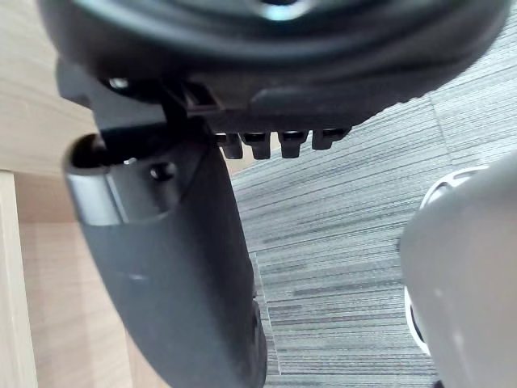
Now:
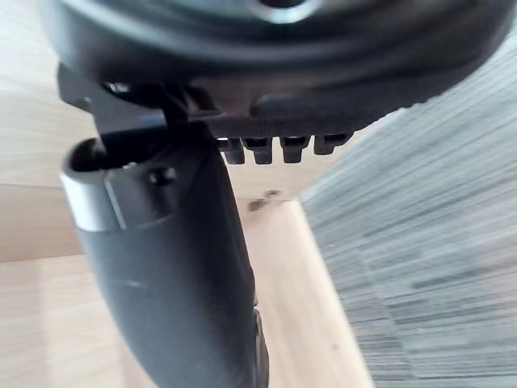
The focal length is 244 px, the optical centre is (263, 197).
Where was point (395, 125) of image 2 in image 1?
hidden
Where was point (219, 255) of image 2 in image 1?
on the gripper
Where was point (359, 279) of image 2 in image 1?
hidden
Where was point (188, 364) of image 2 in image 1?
moved
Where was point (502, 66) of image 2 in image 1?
[404, 118]
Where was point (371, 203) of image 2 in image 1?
[276, 211]
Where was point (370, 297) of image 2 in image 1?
[256, 298]
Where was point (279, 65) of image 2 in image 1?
on the gripper
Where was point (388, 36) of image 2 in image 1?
on the gripper
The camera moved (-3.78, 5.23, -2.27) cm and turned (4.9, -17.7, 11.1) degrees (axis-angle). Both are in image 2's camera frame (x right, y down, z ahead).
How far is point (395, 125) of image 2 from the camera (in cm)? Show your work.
In image 1: hidden, so can't triangulate
Estimated depth ~ 59.9 cm
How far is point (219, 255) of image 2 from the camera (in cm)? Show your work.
In image 1: it moves with the camera, so can't triangulate
Estimated depth ~ 6.3 cm
